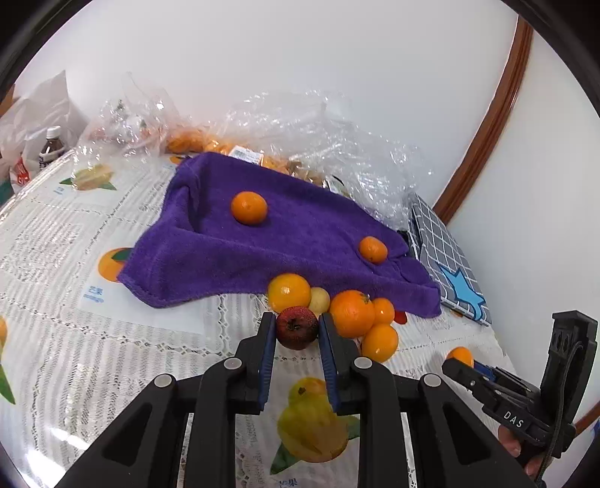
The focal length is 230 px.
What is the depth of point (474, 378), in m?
0.139
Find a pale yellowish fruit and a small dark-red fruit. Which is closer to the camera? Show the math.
Pale yellowish fruit: at (320, 299), depth ~ 19.1 cm
Small dark-red fruit: at (296, 327), depth ~ 11.4 cm
Depths: 11.4 < 19.1
Closer to the camera: small dark-red fruit
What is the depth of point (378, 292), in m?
0.231
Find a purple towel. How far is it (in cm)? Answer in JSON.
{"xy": [300, 240], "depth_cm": 27.8}
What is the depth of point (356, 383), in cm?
7.1
